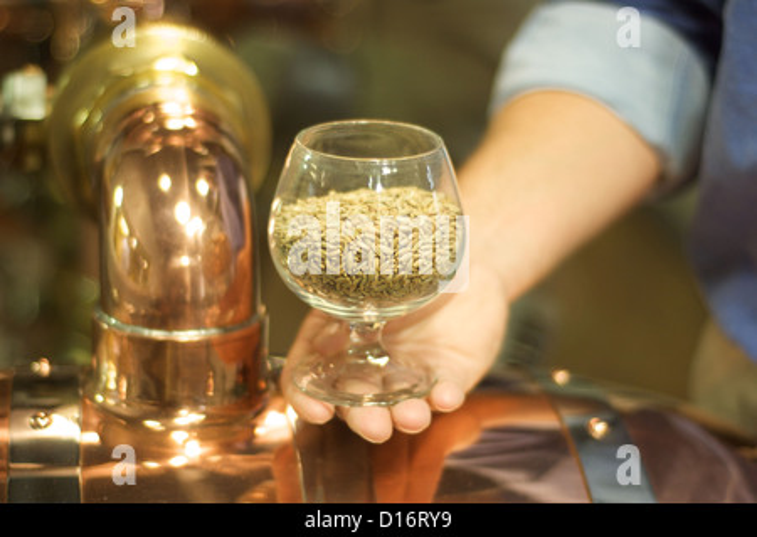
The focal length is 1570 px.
A ruler laid along the snifter glass at [367, 248] would read about 137 mm.
The real width of the snifter glass at [367, 248] is roughly 93 mm.
